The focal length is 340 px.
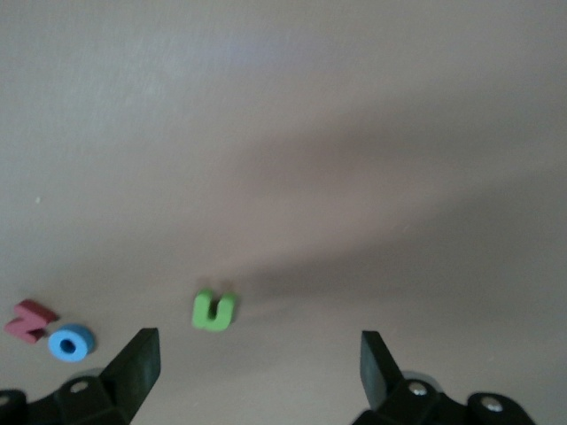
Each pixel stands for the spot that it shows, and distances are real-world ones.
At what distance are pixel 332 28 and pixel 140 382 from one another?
0.178 meters

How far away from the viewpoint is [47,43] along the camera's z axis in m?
0.172

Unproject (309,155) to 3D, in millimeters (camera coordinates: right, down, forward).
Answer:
(13, -32, 186)

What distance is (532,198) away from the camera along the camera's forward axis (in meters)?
0.190

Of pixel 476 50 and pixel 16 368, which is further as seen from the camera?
pixel 16 368

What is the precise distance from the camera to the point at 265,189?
193mm

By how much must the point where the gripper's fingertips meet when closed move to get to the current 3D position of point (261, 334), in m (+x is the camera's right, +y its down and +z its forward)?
(-0.005, 0.019, 0.059)

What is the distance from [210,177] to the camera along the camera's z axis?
7.53 inches

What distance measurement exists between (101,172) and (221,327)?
115 mm

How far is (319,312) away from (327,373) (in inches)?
1.91

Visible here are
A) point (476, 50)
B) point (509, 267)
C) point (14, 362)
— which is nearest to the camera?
point (476, 50)

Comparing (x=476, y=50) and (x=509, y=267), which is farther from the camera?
(x=509, y=267)

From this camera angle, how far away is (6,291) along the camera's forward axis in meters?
0.218

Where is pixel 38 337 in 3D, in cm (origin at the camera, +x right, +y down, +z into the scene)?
(-16.2, 8.1, 22.2)

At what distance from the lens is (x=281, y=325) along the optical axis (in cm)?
22.0

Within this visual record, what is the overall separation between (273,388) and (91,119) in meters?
0.204

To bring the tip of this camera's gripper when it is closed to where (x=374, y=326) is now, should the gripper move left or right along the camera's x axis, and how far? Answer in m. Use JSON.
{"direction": "right", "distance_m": 0.067}

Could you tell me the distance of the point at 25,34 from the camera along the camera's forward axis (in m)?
0.171

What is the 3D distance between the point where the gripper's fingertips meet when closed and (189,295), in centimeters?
7.2

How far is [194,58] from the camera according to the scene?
0.566 ft

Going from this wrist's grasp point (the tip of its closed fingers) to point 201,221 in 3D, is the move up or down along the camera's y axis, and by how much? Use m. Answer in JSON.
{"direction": "up", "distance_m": 0.055}

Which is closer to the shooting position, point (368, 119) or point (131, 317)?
point (368, 119)

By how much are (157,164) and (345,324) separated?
15.0 cm

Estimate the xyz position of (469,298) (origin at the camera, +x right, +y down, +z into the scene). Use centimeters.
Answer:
(11.4, 5.3, 21.0)

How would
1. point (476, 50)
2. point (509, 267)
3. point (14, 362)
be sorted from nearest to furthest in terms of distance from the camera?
point (476, 50) < point (509, 267) < point (14, 362)

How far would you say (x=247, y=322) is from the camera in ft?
0.722

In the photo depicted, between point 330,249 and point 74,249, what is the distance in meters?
0.155
